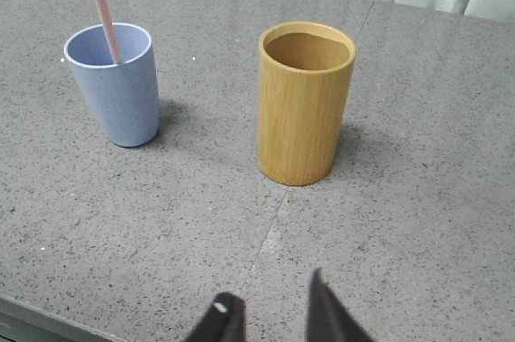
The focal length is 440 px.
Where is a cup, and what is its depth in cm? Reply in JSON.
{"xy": [117, 84], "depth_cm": 40.1}
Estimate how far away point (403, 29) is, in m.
0.657
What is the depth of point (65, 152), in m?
0.466
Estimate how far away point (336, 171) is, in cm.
45.6
